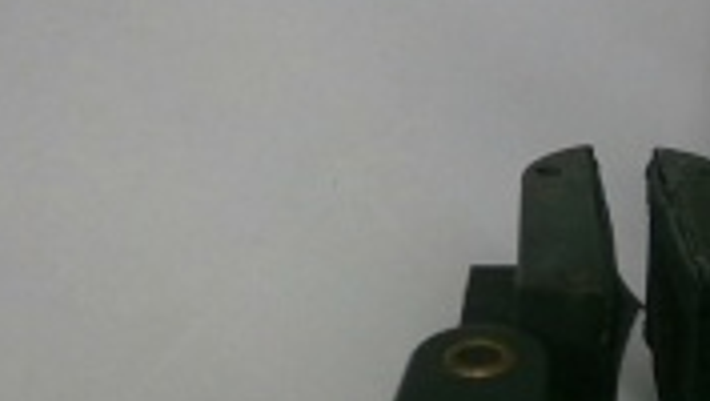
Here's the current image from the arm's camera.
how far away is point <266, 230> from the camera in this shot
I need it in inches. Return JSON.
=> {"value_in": 6}
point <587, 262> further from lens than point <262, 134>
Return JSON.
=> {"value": false}
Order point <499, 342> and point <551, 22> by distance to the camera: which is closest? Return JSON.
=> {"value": "point <499, 342>"}
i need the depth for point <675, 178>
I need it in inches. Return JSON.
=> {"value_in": 3}
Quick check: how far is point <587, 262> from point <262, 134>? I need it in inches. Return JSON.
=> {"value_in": 3}
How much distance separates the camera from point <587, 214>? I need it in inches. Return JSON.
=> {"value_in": 3}
